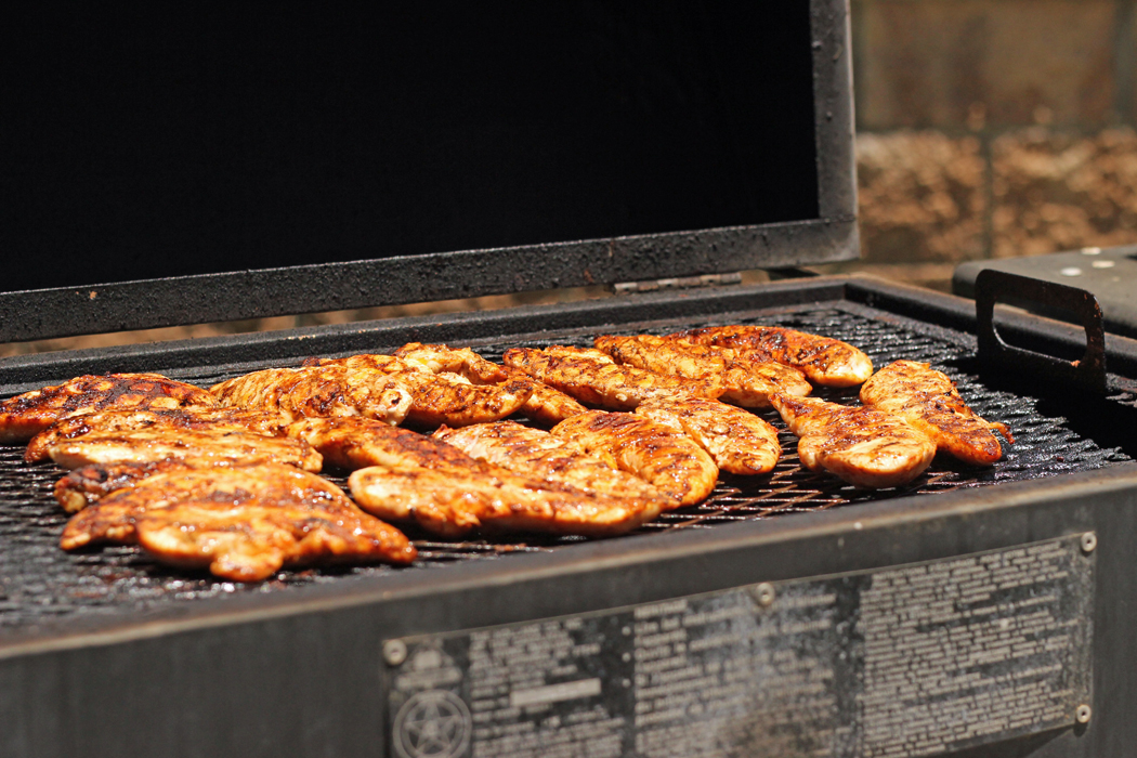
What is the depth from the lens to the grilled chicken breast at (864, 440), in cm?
199.0
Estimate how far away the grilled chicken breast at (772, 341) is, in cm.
225.0
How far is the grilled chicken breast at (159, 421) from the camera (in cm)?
205.9
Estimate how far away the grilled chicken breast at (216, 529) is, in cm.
186.1
